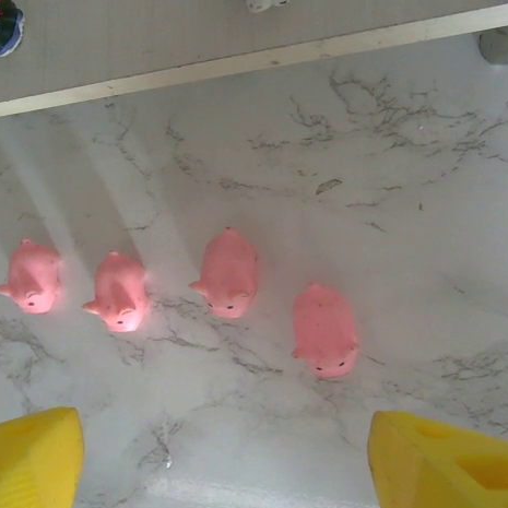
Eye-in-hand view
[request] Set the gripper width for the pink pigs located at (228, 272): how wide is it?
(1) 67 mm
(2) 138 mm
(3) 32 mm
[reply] (3) 32 mm
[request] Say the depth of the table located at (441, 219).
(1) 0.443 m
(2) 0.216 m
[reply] (2) 0.216 m
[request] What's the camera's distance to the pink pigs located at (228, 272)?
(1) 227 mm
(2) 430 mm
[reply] (1) 227 mm
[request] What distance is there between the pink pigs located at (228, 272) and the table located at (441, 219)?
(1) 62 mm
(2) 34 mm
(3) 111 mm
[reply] (3) 111 mm
